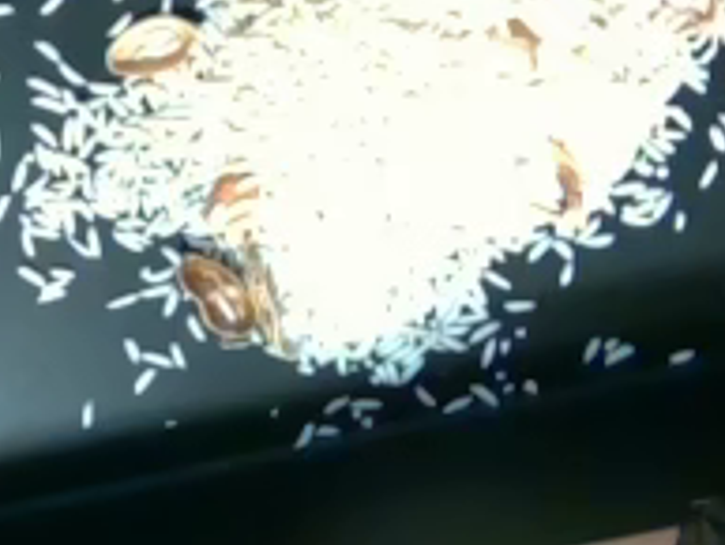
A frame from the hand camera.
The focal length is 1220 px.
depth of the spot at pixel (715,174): 27.2 cm.
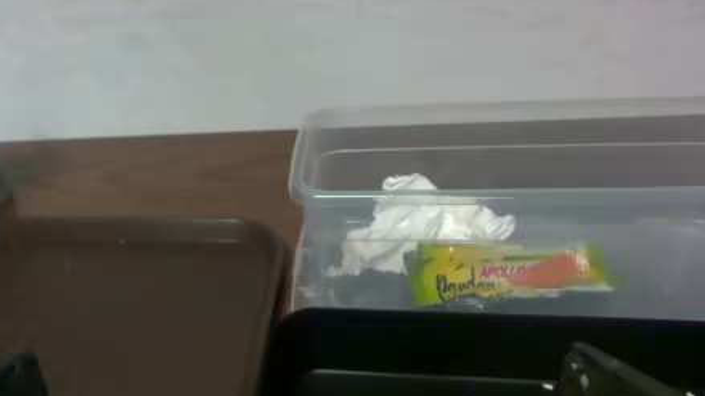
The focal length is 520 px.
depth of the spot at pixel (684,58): 59.7 cm.
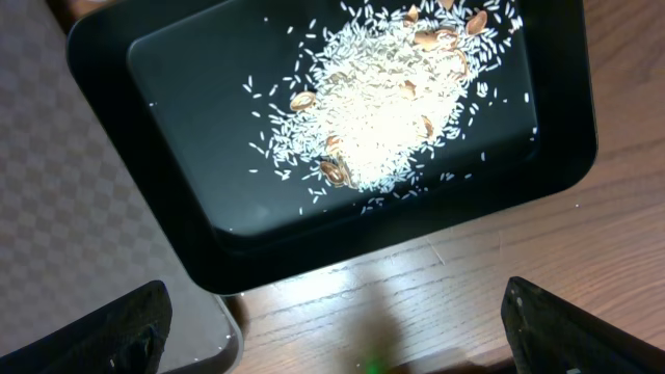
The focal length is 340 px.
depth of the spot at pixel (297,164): 24.3 cm.
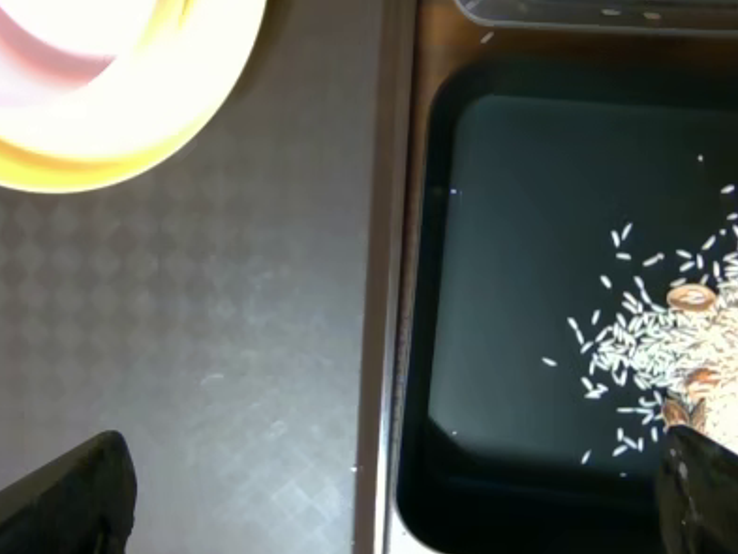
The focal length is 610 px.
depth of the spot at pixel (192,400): 28.1 cm.
